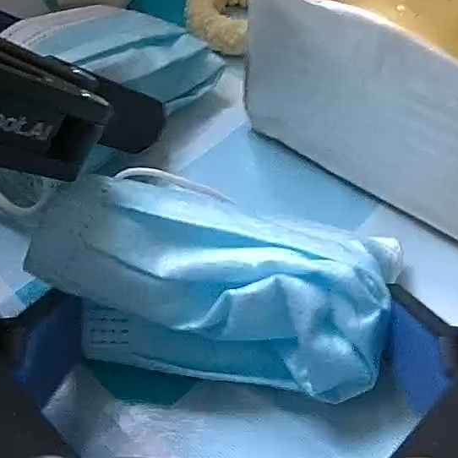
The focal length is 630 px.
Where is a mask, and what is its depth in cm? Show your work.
Location: (188, 284)
Endpoints: (30, 244), (387, 322)
Size in pixels = sqrt((387 - 30)**2 + (322 - 244)**2) = 365 px
Actual size ~ 7.4 cm
Depth = focal length * actual size / size in pixels = 630 * 7.4 / 365 = 12.8 cm
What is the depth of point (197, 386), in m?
0.148
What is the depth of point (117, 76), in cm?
18.8
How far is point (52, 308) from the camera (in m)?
0.115
